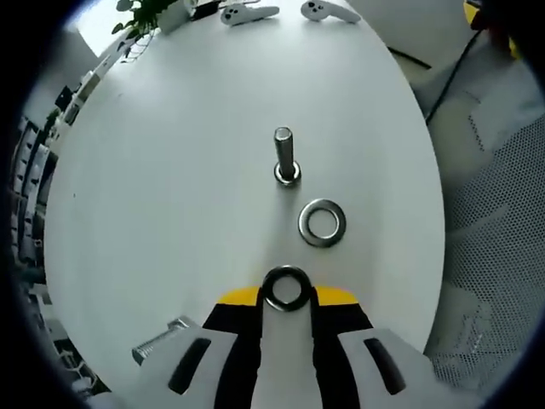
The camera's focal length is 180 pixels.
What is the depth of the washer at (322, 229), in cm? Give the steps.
Physical span ≈ 3.7 cm
Edges: (322, 198), (322, 247)
Span in the image = 247 − 198 = 49 px
Depth = focal length × physical span / span in the image = 180 × 3.7 / 49 = 13.6 cm
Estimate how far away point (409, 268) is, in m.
0.12
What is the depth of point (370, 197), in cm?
13.8
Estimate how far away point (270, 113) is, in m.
0.16
